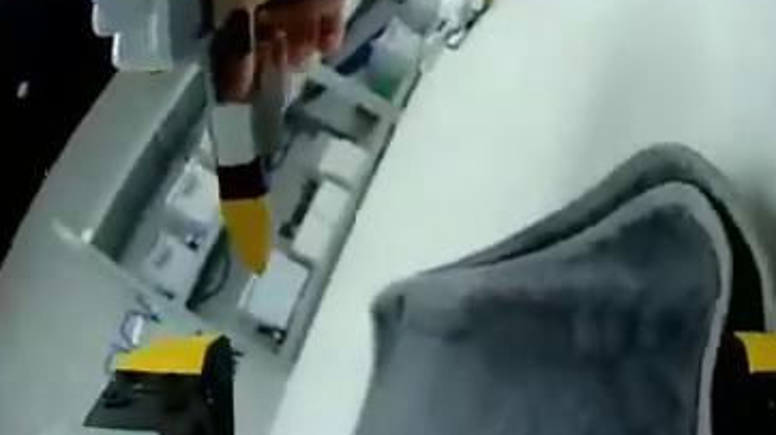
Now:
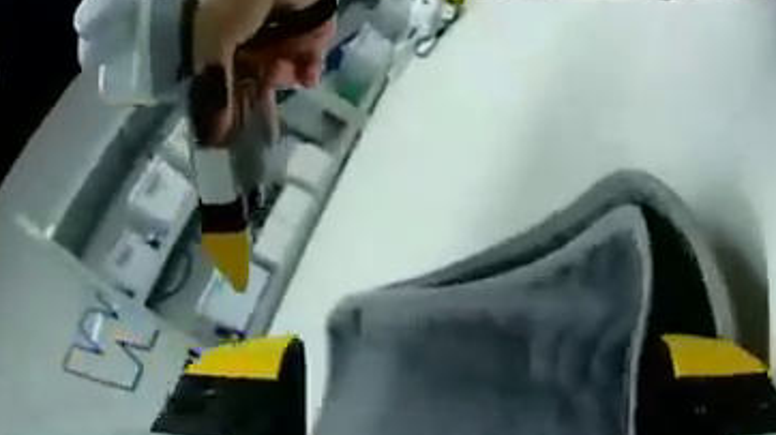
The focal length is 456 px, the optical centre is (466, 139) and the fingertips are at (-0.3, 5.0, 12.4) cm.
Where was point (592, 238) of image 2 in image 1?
[630, 214]
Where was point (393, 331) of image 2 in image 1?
[435, 314]
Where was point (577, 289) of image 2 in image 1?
[615, 262]
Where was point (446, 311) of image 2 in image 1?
[485, 291]
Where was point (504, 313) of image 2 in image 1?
[543, 290]
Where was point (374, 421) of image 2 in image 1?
[420, 402]
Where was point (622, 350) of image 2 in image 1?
[672, 325]
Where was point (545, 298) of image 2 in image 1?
[583, 273]
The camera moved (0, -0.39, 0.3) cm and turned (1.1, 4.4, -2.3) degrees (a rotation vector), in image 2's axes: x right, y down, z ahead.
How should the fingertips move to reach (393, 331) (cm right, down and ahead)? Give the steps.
Same point in image 1: (435, 314)
Lens distortion: small
Corrected for the turn = (435, 314) rotated by (-1.1, -4.4, 2.3) degrees = (392, 324)
Shift in y = 324 − 331 = -7 px, too small to triangulate
Depth by eye ≈ 26.0 cm
Right of the camera ≈ -4.5 cm
Down from the camera ≈ 11.8 cm
From the fingertips = (right, down, depth) − fingertips = (-4.5, 11.8, 26.0) − (-0.3, 5.0, 12.4) = (-4.2, 6.8, 13.6) cm
Between the fingers? no
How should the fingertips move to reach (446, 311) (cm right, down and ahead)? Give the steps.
Same point in image 1: (485, 291)
Lens distortion: small
Corrected for the turn = (485, 291) rotated by (-1.1, -4.4, 2.3) degrees = (444, 301)
Shift in y = 301 − 311 = -10 px
Pixels from centre = 301 − 139 = 162 px
Depth = (focal length × move down − pixels from centre × move ahead) / shift = (456 × (-0.39) − 162 × 0.3) / (-10) = (-177.84 − 48.6) / (-10) = -226.44 / (-10) = 22.6 cm
Right of the camera ≈ -1.0 cm
Down from the camera ≈ 9.1 cm
From the fingertips = (right, down, depth) − fingertips = (-1.0, 9.1, 22.6) − (-0.3, 5.0, 12.4) = (-0.7, 4.1, 10.2) cm
Between the fingers? no
